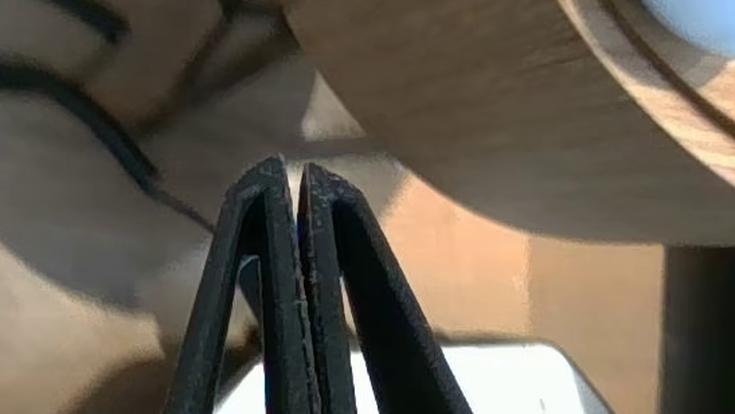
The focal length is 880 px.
Operator: How far from the camera would you say the round table at pixel (x=422, y=16) is? Tell me briefly.
Robot: It's about 32.2 cm away.
Operator: Is pixel (x=431, y=225) nearer to the camera than pixel (x=457, y=51), or the other way round? Tell me briefly.
Robot: Pixel (x=457, y=51) is closer to the camera.
Operator: Taking pixel (x=497, y=186) as the reference, how far behind it is pixel (x=51, y=256) in depth? Tell me briefly.
Robot: Just about 41.2 cm.
Operator: Which of pixel (x=457, y=179) and pixel (x=89, y=79) is the camera farther from? Tell me briefly.
Robot: That's pixel (x=89, y=79).
